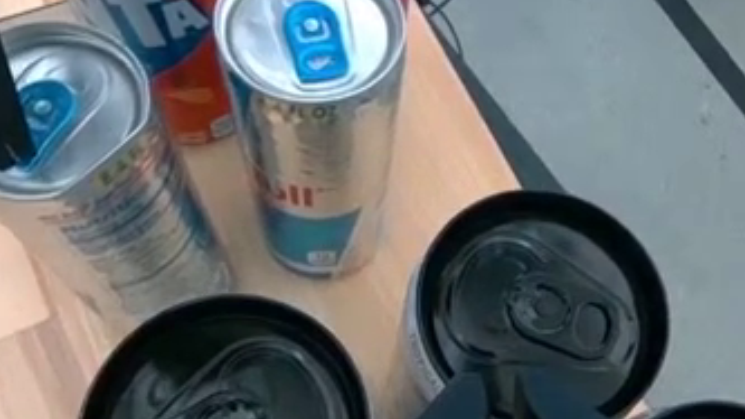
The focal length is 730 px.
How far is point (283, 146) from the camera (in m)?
0.21
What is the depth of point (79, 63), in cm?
18.5
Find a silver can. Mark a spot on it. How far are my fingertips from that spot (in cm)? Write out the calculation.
Where the fingertips would meet: at (507, 401), depth ≈ 10.9 cm
Silver can: at (312, 12), depth ≈ 20.1 cm
Forward = object depth − fingertip depth = 20.1 − 10.9 = 9.2 cm
Right of the fingertips ≈ -4.5 cm
Down from the fingertips ≈ -9.2 cm
Straight-line distance = √(forward² + right² + down²) = √(9.2² + (-4.5)² + (-9.2)²) = 13.8 cm
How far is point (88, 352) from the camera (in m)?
0.43
